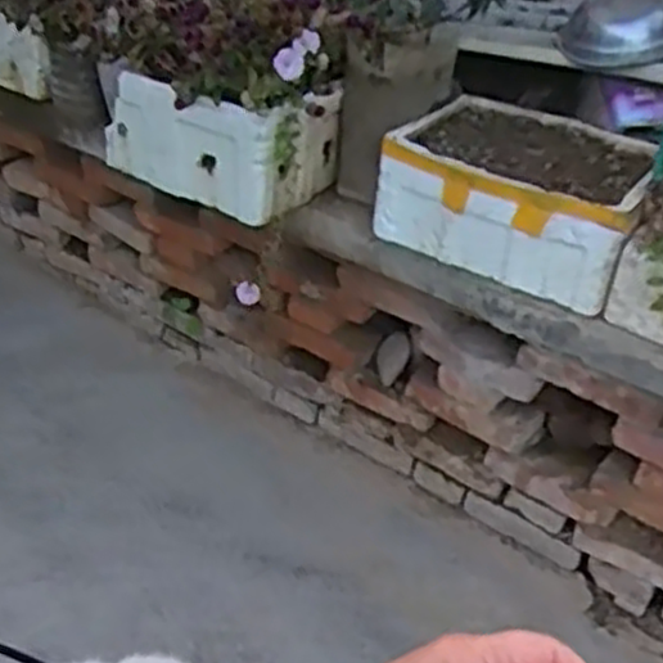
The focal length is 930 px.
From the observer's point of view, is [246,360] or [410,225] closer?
[410,225]

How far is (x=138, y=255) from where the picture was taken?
89.39 inches

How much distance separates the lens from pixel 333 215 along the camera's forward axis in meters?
1.747

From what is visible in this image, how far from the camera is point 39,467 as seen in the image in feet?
6.603

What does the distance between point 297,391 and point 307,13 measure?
85.1cm

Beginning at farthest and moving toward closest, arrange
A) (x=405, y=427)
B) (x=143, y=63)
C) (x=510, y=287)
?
(x=405, y=427), (x=143, y=63), (x=510, y=287)

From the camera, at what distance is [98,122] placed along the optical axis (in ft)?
6.415

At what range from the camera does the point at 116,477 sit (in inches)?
78.06

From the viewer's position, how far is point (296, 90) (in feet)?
4.986

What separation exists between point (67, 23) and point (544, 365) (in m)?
1.029

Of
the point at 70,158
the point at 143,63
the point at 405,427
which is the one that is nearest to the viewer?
the point at 143,63

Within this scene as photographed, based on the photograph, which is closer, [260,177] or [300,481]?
[260,177]

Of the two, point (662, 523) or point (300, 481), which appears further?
point (300, 481)

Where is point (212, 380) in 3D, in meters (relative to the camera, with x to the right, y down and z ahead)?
(-0.287, 0.119, 2.222)

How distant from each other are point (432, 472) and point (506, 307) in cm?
54.1

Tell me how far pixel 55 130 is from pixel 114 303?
0.462 meters

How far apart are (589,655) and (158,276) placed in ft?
4.157

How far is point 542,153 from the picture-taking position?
1530 millimetres

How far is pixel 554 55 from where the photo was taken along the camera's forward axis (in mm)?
1609

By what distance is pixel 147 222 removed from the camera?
7.177 ft

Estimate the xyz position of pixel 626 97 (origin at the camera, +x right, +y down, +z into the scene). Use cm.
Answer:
(47.1, -37.5, 159.2)

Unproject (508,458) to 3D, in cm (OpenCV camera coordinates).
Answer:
(33.1, 24.1, 179.7)

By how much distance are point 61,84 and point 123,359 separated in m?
0.685
